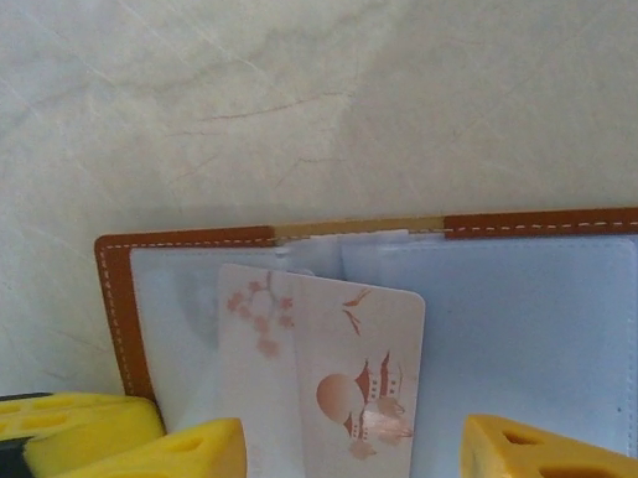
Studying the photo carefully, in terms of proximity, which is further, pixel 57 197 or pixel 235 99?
pixel 57 197

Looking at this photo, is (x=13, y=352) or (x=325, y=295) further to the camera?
(x=13, y=352)

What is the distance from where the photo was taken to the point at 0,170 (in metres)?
0.170

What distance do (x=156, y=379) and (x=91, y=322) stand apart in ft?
0.117

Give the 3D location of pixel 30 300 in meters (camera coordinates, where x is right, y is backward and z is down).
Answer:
(-0.100, -0.173, 0.021)

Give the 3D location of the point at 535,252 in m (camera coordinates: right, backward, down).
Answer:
(0.048, -0.105, 0.003)

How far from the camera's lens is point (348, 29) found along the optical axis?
0.385ft

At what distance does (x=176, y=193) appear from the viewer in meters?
0.143

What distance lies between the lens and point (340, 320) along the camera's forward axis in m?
0.118

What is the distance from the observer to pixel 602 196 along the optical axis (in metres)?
0.100

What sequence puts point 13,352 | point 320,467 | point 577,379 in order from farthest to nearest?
1. point 13,352
2. point 320,467
3. point 577,379

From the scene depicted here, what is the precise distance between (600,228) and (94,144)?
0.141 meters

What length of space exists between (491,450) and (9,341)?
0.577 ft

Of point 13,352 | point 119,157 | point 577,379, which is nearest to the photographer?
point 577,379

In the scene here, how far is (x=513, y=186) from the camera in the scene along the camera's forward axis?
107mm

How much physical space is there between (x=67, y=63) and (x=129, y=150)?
3.4cm

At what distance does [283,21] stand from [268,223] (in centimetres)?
5.1

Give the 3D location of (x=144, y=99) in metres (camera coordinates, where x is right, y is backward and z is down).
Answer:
(-0.050, -0.143, -0.040)

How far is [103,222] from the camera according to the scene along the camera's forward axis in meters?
0.155

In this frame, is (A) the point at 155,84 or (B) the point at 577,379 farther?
(A) the point at 155,84

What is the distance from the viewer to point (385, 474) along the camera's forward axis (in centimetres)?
11.7

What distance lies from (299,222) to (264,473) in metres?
0.069

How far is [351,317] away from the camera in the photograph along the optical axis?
117 millimetres
